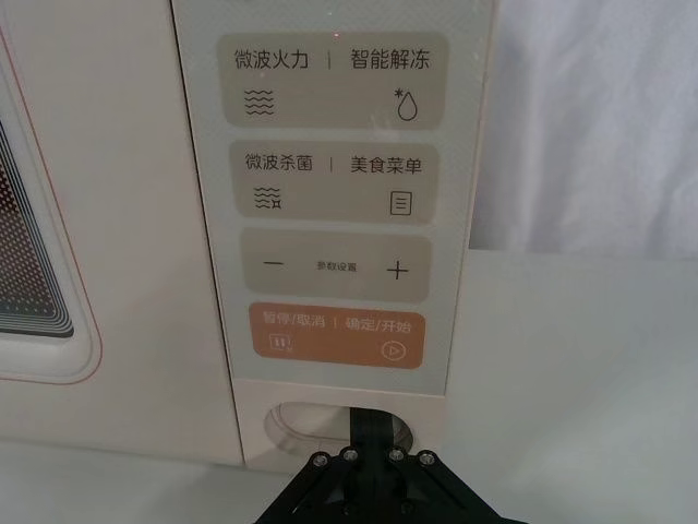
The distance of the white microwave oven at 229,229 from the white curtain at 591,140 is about 44.4 centimeters.
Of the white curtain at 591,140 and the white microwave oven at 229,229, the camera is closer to the white microwave oven.
